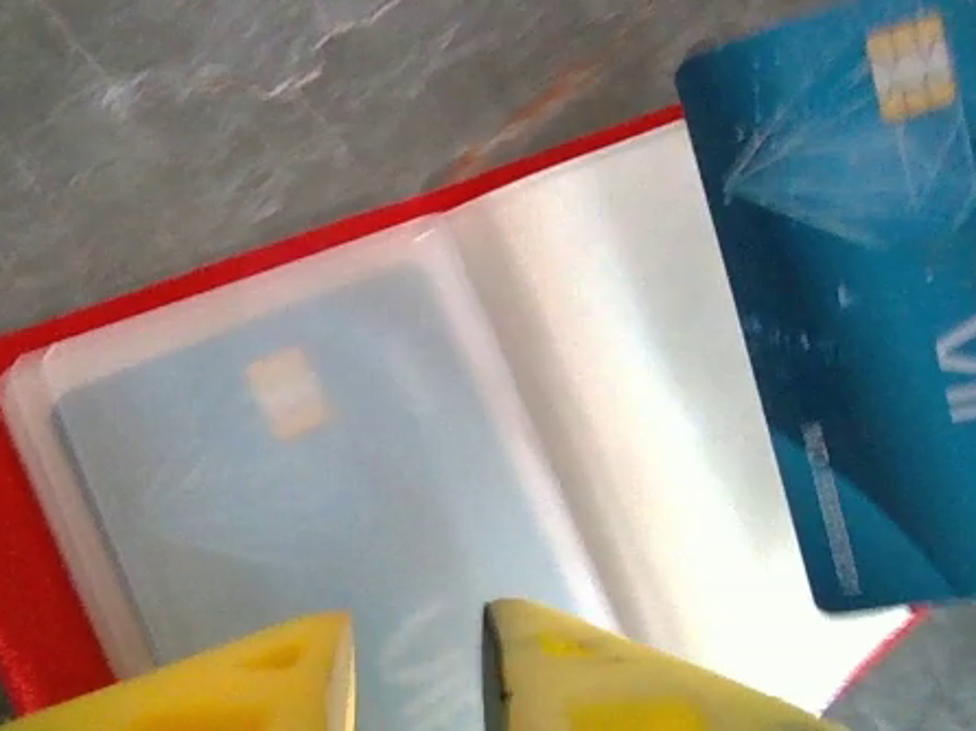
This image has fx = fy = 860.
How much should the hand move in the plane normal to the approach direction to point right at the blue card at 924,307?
right by 6.6cm, then up by 2.6cm

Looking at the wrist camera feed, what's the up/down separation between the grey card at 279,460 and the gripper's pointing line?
up by 0.9cm

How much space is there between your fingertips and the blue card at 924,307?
7.8cm

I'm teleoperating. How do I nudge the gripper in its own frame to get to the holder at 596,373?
right by 2.7cm, then up by 0.8cm, then forward by 4.9cm

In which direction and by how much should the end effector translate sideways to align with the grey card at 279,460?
left by 1.8cm

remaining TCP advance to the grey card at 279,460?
2.2cm

